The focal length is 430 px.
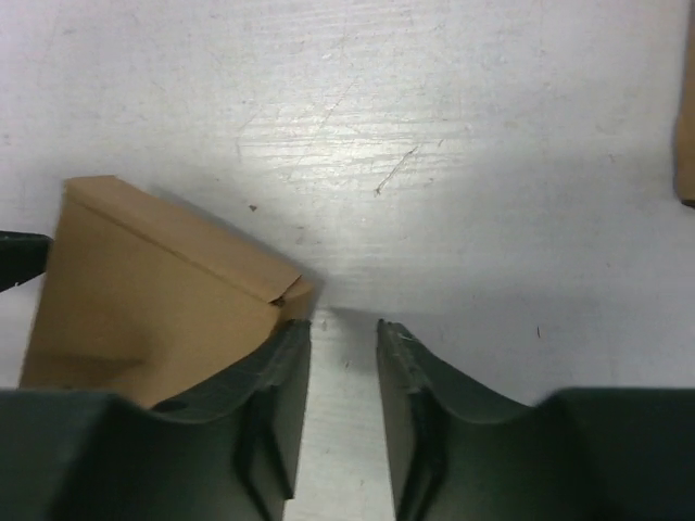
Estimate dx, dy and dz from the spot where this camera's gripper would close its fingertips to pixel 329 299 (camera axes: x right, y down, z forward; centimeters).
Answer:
(-0.3, -0.3, 1.7)

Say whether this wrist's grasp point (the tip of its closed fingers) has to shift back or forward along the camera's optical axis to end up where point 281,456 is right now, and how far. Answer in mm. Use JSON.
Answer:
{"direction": "back", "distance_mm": 48}

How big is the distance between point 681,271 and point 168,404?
0.15 meters

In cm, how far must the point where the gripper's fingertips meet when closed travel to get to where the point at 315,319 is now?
2.3

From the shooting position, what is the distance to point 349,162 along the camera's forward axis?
0.16 meters

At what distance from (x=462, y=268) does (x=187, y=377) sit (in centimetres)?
10.2

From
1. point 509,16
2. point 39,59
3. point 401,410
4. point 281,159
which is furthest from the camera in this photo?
point 39,59

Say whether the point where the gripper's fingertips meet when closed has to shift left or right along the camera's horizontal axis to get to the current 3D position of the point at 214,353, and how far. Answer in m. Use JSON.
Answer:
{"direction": "left", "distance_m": 0.041}

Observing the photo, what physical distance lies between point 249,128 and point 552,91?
10.7cm

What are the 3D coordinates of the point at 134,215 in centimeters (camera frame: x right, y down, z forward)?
(-7.1, -1.5, 14.3)

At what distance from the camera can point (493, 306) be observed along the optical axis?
15.1cm

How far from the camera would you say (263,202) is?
16.7 cm

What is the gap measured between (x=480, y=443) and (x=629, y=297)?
122mm

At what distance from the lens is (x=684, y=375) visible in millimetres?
139

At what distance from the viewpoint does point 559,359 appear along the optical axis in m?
0.15

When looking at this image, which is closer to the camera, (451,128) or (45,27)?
(451,128)

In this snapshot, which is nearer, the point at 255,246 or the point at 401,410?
the point at 401,410

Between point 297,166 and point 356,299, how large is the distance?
55 mm

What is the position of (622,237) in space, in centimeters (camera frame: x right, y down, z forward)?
(9.0, -0.7, 13.7)

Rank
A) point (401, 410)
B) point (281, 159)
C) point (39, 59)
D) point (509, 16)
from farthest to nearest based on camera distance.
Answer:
1. point (39, 59)
2. point (281, 159)
3. point (509, 16)
4. point (401, 410)

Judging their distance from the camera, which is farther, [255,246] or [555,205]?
[255,246]

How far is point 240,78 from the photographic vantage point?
6.34 inches

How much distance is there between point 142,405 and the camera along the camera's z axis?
0.498 feet

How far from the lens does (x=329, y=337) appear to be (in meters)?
0.17

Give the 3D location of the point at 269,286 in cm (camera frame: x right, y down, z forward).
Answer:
(-2.5, 0.9, 14.0)

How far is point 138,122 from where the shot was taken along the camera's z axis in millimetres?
175

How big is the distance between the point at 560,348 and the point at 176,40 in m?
0.18
